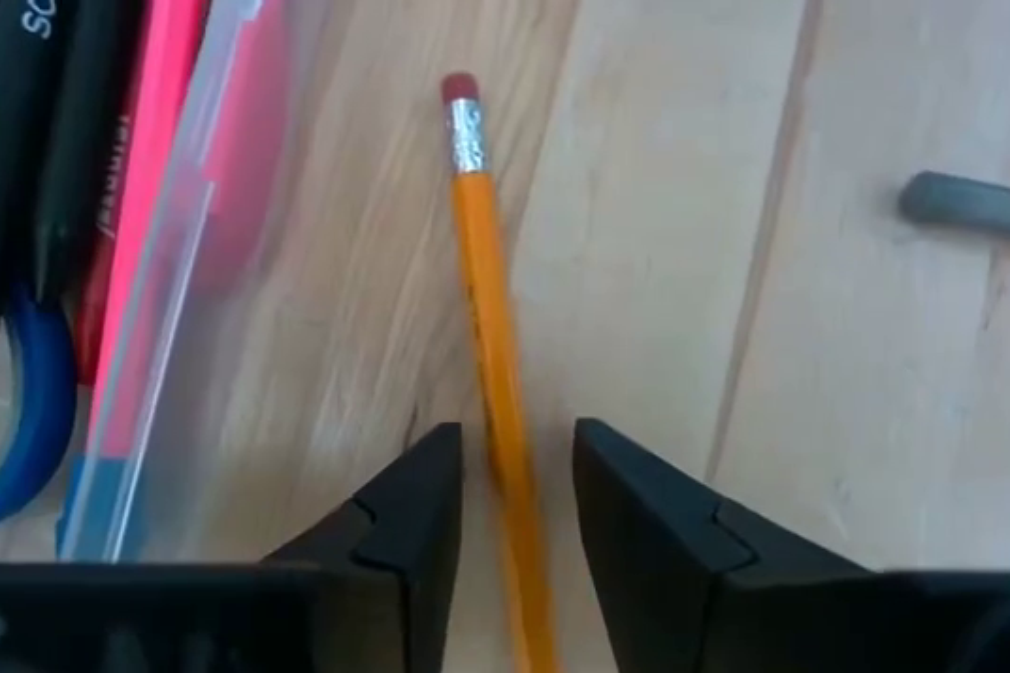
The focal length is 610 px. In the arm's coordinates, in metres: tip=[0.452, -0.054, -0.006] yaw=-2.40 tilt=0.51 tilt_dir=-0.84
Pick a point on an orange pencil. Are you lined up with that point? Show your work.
Orange pencil: pixel (490, 323)
Going straight down, the gripper lands at: (522, 452)
Gap right in the image ~ -0.006 m
Gap up in the image ~ 0.022 m
Image right, in the arm's axes = (cos(yaw), sin(yaw)) = (cos(-2.40), sin(-2.40)) = (-0.737, -0.675)
Image up, in the arm's axes = (-sin(yaw), cos(yaw)) = (0.675, -0.737)
Move = gap right * image right + gap up * image up = -0.006 * (-0.737, -0.675) + 0.022 * (0.675, -0.737) = (0.019, -0.012) m
New position = tip + move = (0.452, -0.054) + (0.019, -0.012) = (0.471, -0.066) m
Length of the move = sqrt(0.019**2 + (-0.012)**2) = 0.022 m
Lined up (within 0.02 m)? 0.022 >= 0.02, so no
